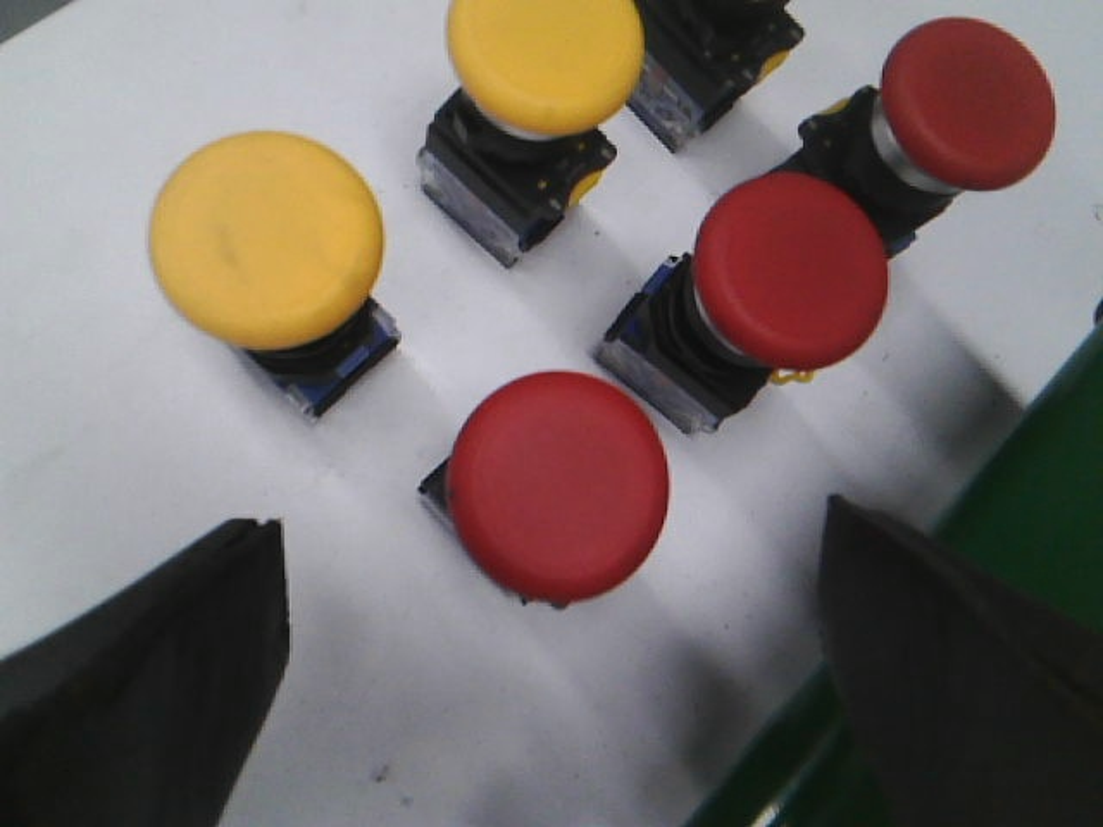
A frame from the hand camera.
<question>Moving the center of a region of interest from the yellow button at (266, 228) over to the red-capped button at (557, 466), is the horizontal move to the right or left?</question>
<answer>right</answer>
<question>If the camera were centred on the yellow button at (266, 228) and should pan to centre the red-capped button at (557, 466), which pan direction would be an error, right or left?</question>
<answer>left</answer>
